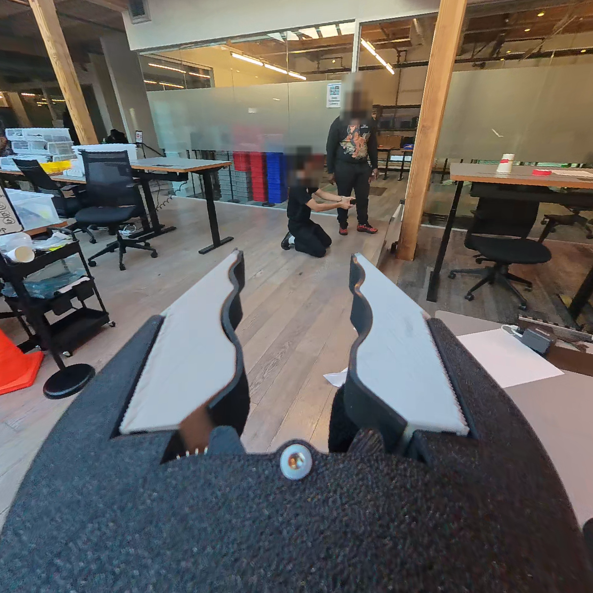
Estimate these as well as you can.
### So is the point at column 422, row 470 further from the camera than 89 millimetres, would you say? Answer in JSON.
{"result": false}

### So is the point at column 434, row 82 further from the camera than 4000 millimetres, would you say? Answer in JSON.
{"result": false}

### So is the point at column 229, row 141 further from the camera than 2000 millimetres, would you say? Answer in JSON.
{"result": true}

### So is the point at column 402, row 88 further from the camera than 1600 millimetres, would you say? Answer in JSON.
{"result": true}

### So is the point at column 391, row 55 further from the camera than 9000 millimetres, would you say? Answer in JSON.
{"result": false}

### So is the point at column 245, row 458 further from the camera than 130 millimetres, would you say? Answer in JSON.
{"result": false}

